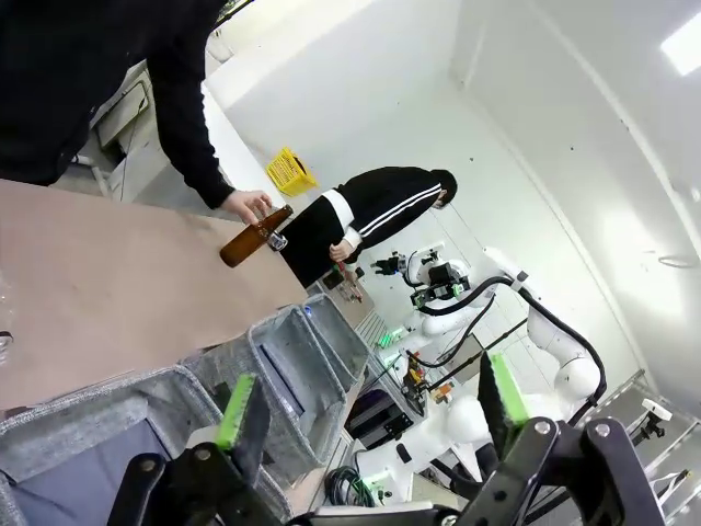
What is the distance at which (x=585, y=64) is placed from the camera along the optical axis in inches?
64.92

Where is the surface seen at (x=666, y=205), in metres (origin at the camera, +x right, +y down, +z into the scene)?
(1.788, -0.361, 1.719)

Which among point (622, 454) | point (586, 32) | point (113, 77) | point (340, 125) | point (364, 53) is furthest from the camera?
point (340, 125)

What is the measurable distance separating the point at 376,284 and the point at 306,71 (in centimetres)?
182.9

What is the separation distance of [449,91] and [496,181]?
89.2 cm

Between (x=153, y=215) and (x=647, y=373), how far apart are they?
4085mm

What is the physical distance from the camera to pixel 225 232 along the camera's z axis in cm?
97.2

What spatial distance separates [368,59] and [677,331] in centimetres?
294.1

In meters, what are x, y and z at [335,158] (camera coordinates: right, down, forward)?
(-0.131, -0.959, 3.344)

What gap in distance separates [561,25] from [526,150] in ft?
4.629

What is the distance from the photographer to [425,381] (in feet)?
7.516

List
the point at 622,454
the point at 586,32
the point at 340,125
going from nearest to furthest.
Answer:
the point at 622,454
the point at 586,32
the point at 340,125

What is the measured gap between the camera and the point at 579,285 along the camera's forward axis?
310.7 centimetres

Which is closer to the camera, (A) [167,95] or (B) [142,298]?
(B) [142,298]

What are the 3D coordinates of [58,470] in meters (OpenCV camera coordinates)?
(-0.257, 0.177, 0.247)

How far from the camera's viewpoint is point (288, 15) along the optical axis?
186.4 cm

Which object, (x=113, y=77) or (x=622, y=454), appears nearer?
(x=622, y=454)

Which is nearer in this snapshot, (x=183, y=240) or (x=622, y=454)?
(x=622, y=454)

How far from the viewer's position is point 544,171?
2.868 metres

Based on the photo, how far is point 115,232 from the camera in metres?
0.551

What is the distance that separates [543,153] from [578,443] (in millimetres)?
3117

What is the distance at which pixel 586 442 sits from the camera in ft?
0.271

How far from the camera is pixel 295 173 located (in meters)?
2.276
